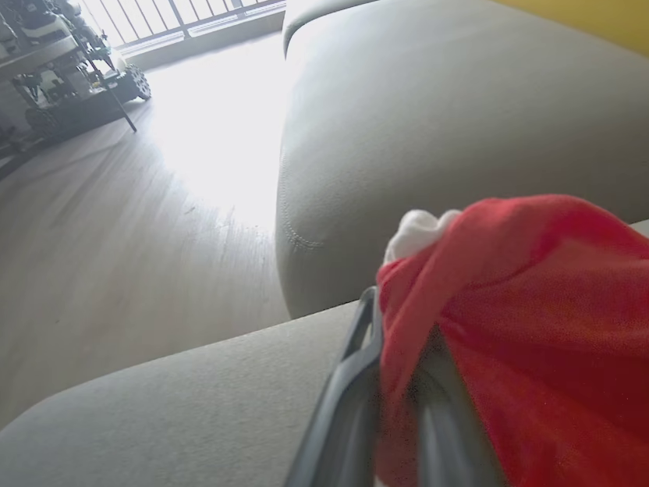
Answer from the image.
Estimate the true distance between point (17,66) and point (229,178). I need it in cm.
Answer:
115cm
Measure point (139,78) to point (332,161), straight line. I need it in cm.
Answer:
230cm
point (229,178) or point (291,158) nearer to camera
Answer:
point (291,158)
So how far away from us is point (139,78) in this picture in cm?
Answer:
233cm
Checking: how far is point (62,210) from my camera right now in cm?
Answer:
151cm
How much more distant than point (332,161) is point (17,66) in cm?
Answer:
125cm
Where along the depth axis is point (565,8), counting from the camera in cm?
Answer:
66cm
